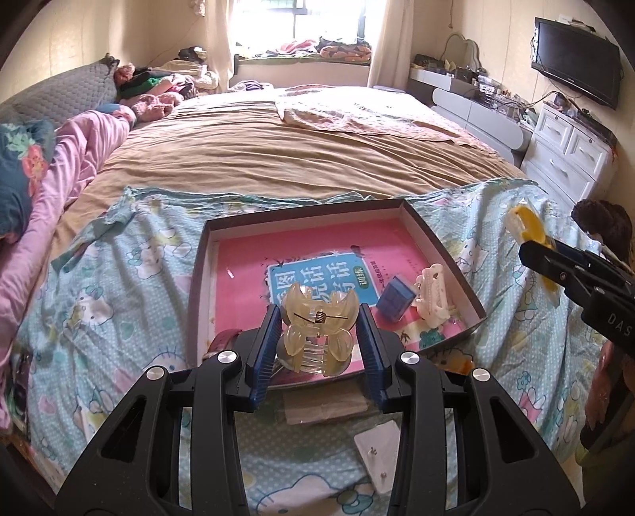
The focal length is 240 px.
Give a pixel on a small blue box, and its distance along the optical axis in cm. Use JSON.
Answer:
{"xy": [393, 304], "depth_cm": 24.1}

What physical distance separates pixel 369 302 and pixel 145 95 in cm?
175.8

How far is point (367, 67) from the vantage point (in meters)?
2.090

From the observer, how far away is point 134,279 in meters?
0.278

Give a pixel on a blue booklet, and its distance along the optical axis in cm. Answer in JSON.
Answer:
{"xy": [318, 278], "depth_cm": 29.1}

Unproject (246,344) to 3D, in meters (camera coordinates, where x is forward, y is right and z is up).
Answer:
(0.088, -0.027, -0.035)

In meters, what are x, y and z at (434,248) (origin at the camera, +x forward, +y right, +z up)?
(0.306, 0.160, 0.007)

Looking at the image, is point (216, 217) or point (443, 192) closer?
point (216, 217)

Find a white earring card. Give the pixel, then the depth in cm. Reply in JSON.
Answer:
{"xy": [377, 449], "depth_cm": 15.0}

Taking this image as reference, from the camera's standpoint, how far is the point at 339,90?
1258 millimetres

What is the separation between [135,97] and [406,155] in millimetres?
1862

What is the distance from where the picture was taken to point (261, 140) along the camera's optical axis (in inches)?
24.21

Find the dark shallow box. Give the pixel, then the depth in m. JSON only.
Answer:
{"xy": [199, 274], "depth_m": 0.258}

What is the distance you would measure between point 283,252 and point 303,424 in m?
0.214

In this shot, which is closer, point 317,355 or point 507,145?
point 317,355

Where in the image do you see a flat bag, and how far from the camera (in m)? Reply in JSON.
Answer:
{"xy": [326, 405], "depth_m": 0.180}

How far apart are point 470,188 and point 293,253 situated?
0.438 m

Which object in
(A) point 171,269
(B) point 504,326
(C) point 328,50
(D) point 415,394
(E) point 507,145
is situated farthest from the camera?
(C) point 328,50

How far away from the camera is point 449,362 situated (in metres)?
0.217

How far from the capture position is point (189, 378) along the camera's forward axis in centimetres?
6.8

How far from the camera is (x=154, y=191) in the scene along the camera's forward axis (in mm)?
439

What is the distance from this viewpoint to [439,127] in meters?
0.782
